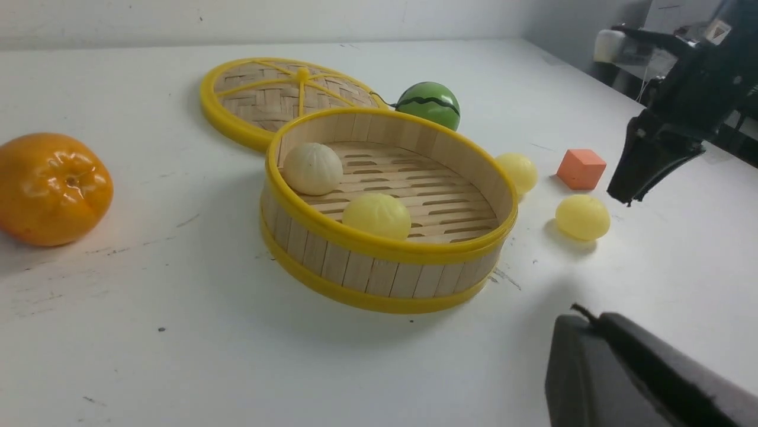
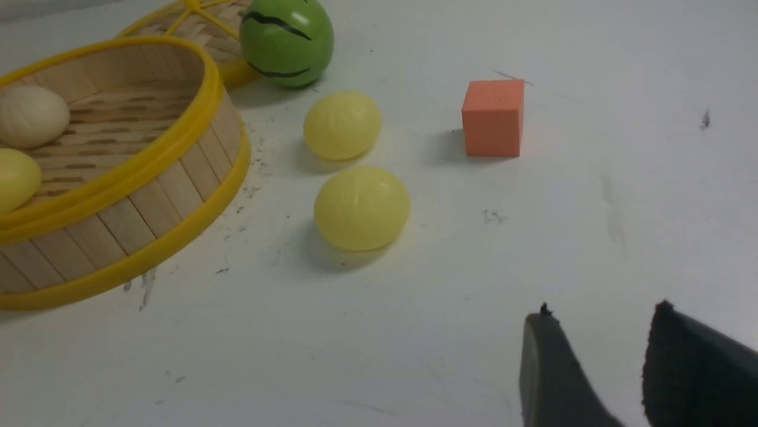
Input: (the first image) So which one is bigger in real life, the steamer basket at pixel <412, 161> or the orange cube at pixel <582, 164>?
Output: The steamer basket
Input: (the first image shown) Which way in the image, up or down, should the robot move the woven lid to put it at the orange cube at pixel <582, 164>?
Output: Down
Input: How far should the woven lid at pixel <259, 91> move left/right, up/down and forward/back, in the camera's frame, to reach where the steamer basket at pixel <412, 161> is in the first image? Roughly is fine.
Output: 0.16 m right, then 0.08 m down, then 0.04 m back
